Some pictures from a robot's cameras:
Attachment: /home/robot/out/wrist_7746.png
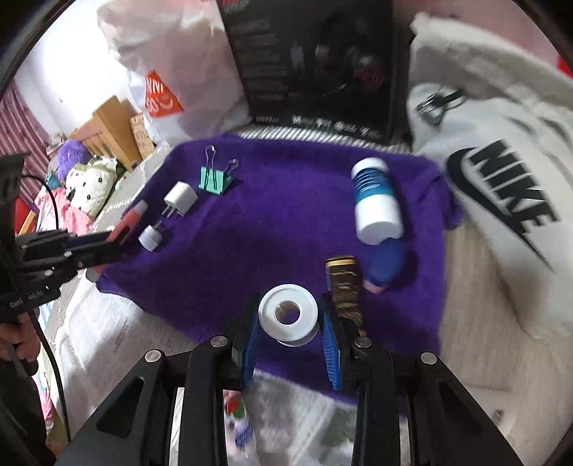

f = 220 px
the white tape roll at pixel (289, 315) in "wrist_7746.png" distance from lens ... 4 inches
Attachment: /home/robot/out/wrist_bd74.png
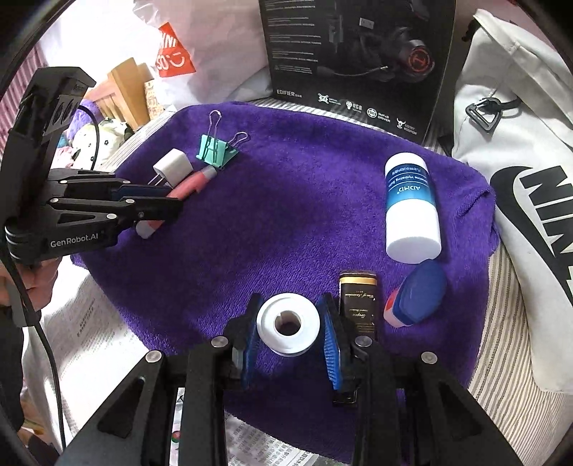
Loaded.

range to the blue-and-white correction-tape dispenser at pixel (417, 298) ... 3 inches
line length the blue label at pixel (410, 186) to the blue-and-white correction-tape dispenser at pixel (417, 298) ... 3 inches
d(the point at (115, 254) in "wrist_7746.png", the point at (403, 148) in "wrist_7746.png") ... 13 inches
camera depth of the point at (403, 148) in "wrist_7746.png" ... 10 inches
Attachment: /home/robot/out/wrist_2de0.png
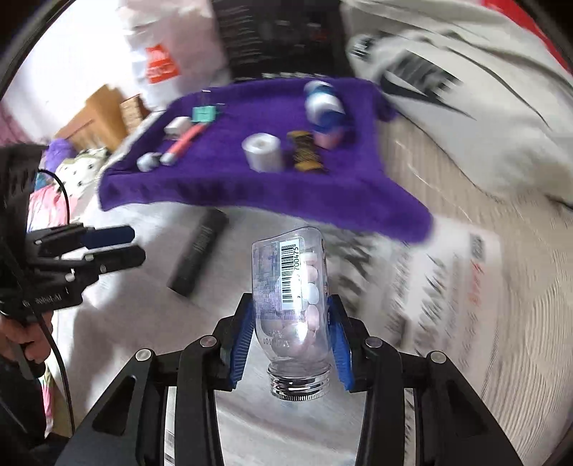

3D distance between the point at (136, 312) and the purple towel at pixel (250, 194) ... 6 inches
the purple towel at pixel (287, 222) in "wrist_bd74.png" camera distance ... 6 inches
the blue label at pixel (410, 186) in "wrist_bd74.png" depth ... 5 inches
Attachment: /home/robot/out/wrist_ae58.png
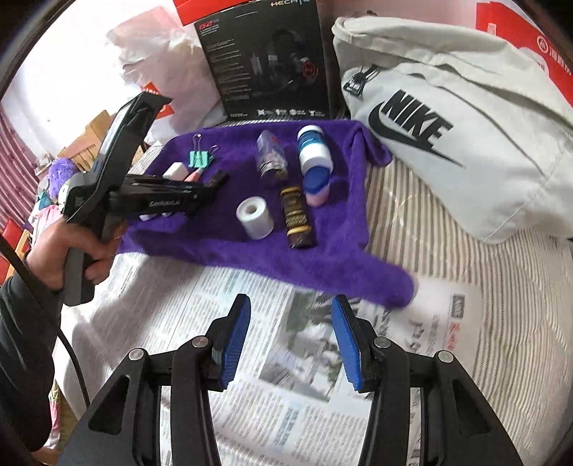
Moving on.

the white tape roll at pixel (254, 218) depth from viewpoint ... 8 inches
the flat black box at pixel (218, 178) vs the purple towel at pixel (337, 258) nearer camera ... The purple towel
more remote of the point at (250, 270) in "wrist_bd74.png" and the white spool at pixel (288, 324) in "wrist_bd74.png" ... The point at (250, 270) in "wrist_bd74.png"
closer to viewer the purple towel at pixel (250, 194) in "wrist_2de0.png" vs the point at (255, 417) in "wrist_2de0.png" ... The point at (255, 417) in "wrist_2de0.png"
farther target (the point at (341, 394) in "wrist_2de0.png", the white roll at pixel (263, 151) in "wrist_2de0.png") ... The white roll at pixel (263, 151) in "wrist_2de0.png"
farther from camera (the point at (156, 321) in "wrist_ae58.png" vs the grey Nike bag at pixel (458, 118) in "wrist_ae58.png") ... The point at (156, 321) in "wrist_ae58.png"
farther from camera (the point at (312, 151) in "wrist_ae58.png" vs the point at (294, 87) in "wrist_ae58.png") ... The point at (294, 87) in "wrist_ae58.png"
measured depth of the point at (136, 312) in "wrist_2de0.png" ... 6 inches
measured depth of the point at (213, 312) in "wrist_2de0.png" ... 6 inches
